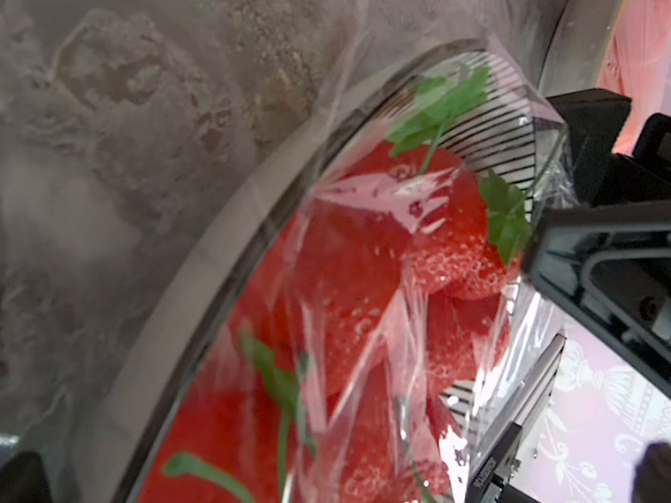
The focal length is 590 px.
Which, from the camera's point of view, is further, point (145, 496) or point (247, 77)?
point (247, 77)

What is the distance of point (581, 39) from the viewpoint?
11.54 inches

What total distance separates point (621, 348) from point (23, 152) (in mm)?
139

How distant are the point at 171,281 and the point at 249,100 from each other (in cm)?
4.1

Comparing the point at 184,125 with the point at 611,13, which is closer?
the point at 184,125

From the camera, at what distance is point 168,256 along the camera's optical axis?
0.426ft

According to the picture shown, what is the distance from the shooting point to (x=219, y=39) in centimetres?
11.9

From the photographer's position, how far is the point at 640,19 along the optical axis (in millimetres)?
327

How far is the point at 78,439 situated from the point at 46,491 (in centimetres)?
2.6

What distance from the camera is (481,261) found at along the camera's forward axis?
0.583 feet

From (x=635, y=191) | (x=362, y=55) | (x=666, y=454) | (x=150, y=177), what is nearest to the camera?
(x=666, y=454)

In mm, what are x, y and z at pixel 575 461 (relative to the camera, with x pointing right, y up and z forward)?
(308, -243, 816)

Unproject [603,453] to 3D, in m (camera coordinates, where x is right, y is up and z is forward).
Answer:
(0.336, -0.227, 0.794)

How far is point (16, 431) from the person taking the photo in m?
0.114

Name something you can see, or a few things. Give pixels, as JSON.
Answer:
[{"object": "plastic wrap", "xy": [336, 261]}]

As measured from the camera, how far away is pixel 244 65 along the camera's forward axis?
5.03 inches

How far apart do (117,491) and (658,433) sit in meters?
0.795

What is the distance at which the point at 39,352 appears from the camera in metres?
0.112
